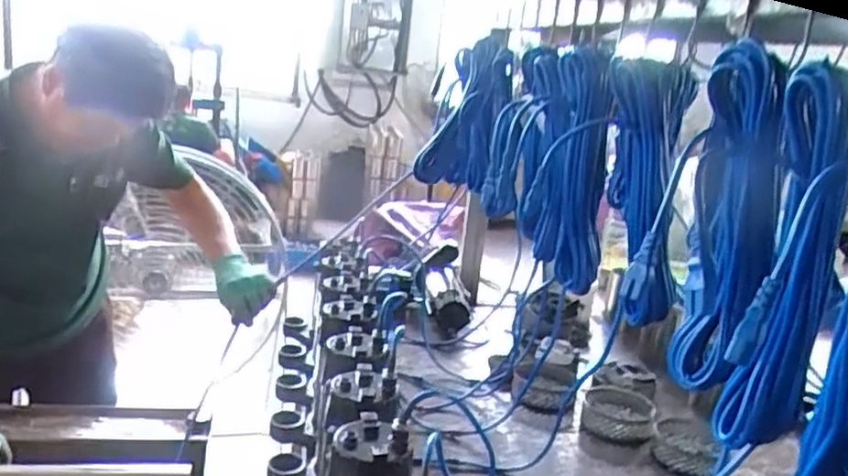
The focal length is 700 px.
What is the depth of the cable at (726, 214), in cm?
71.5
